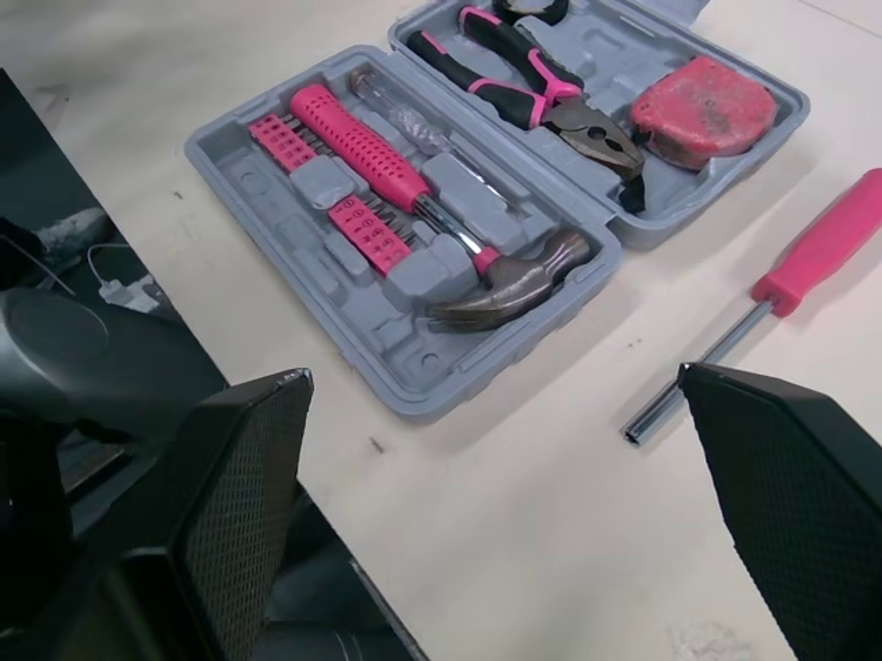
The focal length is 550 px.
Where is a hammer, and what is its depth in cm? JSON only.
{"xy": [521, 285], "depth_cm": 22.6}
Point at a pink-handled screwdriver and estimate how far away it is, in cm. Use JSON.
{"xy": [846, 226], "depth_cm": 22.8}
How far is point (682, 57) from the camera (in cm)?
29.1
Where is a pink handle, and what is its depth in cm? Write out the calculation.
Pixel: (368, 154)
Opposite edges: (345, 161), (373, 132)
Apparent span = √((373 - 345)² + (161 - 132)²) = 40 px
True span ≈ 2.0 cm
Depth = focal length × true span / apparent span = 550 × 2.0 / 40 = 27.5 cm
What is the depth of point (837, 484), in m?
0.062
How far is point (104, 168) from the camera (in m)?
0.305
